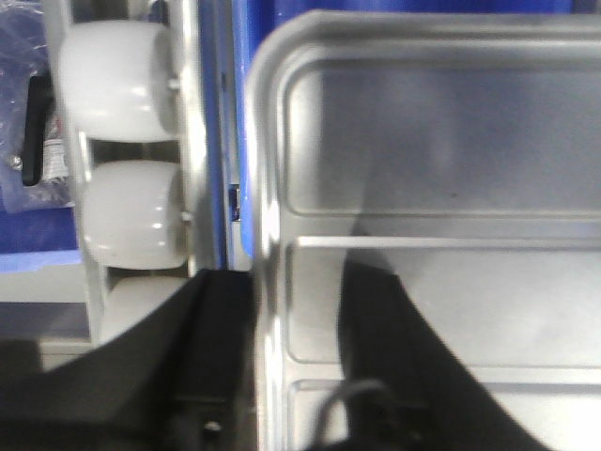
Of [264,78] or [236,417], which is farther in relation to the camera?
[264,78]

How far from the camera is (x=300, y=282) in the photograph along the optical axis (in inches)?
4.96

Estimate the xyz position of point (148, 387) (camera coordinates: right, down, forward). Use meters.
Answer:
(-0.020, 0.025, 0.065)

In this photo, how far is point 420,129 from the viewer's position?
11.2 cm

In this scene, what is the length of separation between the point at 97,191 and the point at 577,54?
12.5cm

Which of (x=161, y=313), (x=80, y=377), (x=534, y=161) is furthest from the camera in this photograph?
(x=534, y=161)

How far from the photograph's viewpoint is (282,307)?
5.11 inches

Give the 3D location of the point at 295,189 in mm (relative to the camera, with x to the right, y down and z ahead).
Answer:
(1, -4, 115)

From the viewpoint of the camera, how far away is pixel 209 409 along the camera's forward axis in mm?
74

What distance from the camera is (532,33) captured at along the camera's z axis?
0.338 feet

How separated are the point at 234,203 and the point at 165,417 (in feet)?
0.353

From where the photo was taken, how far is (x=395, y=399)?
0.072 m

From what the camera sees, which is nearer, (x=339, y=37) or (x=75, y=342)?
(x=339, y=37)

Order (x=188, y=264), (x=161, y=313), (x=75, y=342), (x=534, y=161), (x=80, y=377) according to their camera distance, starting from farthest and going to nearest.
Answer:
(x=75, y=342) → (x=188, y=264) → (x=534, y=161) → (x=161, y=313) → (x=80, y=377)

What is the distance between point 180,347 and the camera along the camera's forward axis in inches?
3.24

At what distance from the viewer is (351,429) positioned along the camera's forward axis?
2.94 inches

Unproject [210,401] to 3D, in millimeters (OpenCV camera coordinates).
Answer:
(-13, 31, 75)

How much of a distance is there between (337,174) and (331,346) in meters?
0.052

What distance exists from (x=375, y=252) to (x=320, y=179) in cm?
2.5

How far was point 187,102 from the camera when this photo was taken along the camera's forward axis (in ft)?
0.422

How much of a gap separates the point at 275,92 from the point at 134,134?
45 millimetres

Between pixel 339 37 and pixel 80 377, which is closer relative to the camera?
pixel 80 377

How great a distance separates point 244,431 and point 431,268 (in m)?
0.065
